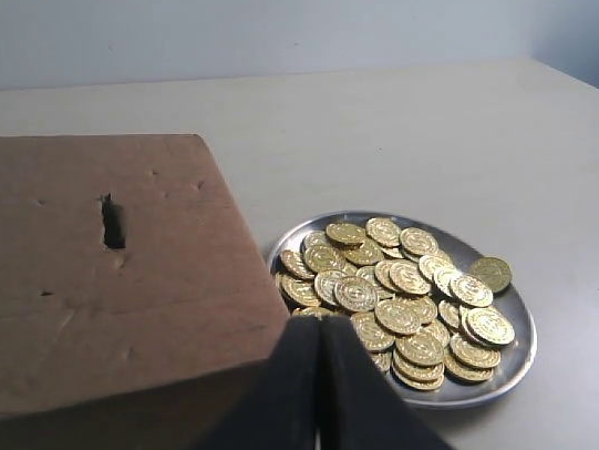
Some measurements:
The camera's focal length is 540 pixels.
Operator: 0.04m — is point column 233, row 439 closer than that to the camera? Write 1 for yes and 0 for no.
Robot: 0
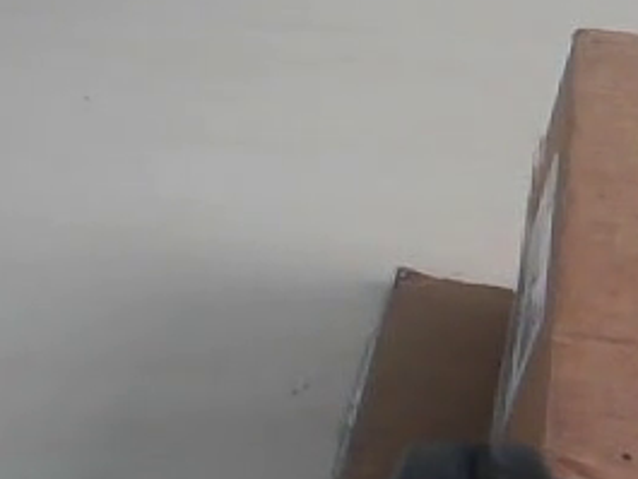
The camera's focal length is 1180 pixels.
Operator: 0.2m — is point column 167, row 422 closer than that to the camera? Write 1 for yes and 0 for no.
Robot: 0
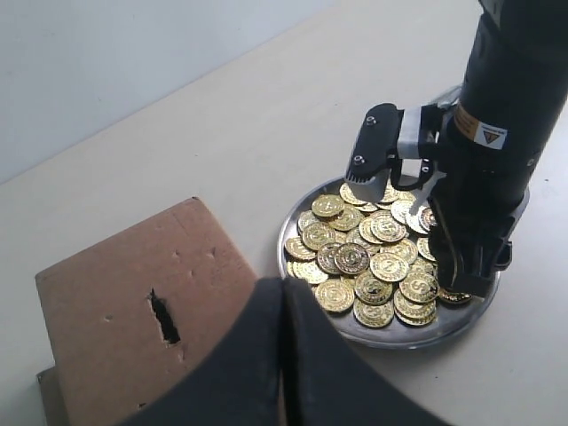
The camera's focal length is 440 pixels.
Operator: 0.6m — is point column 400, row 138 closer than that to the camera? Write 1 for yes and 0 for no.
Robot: 1
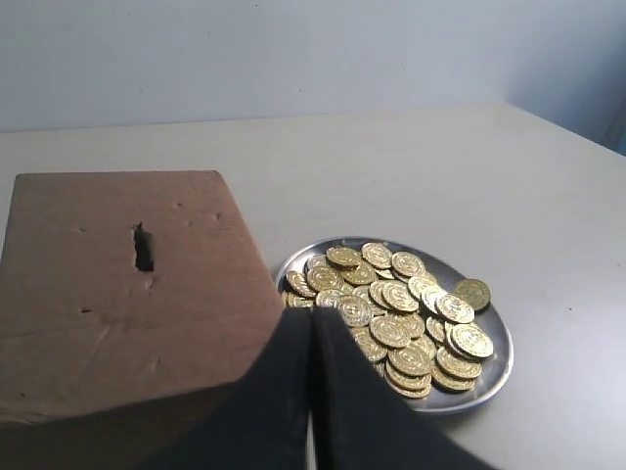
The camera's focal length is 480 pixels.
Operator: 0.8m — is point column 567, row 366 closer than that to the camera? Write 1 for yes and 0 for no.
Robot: 1
